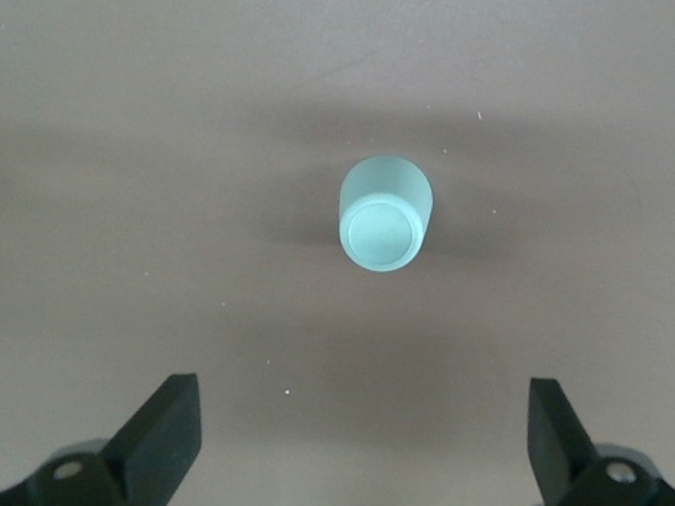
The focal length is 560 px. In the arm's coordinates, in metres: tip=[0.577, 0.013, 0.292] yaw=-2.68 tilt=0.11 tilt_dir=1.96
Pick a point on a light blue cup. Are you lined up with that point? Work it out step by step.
Light blue cup: pixel (385, 193)
Spot straight below the gripper: (390, 206)
Offset right in the image ~ -0.003 m
Offset up in the image ~ 0.007 m
Image right, in the arm's axes = (cos(yaw), sin(yaw)) = (cos(-2.68), sin(-2.68)) = (-0.895, -0.445)
Image up, in the arm's axes = (-sin(yaw), cos(yaw)) = (0.445, -0.895)
Move = offset right * image right + offset up * image up = -0.003 * (-0.895, -0.445) + 0.007 * (0.445, -0.895) = (0.006, -0.005) m
New position = tip + move = (0.577, 0.013) + (0.006, -0.005) = (0.583, 0.008) m
Length of the move = sqrt(0.006**2 + (-0.005)**2) = 0.008 m
Lined up (within 0.02 m)? 0.008 < 0.02, so yes
